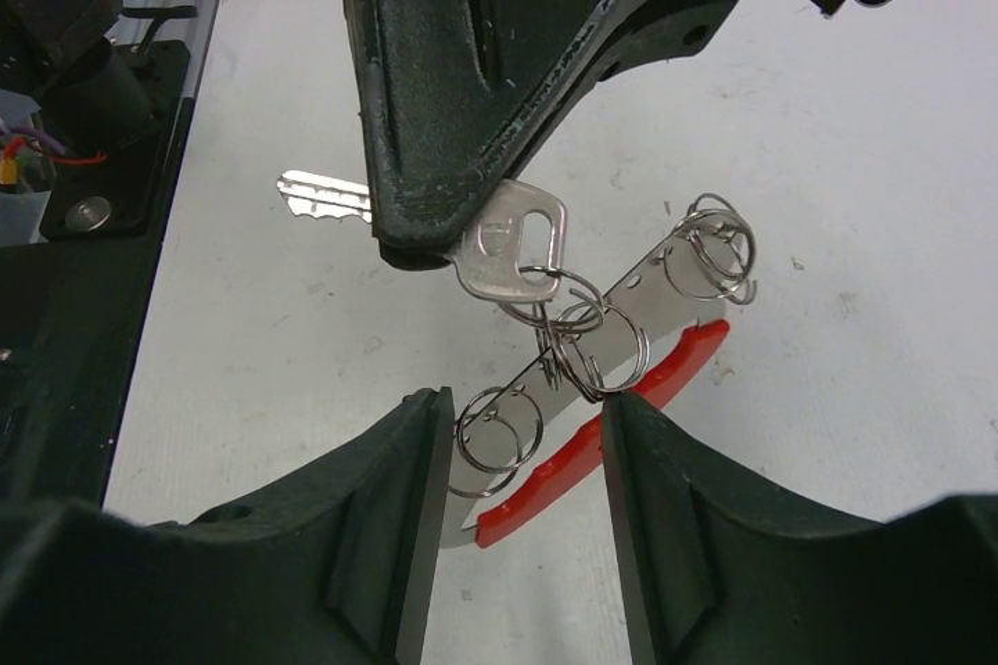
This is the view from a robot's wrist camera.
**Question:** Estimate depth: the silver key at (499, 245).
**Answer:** 4.5 inches

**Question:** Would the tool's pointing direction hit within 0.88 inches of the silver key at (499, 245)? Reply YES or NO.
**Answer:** NO

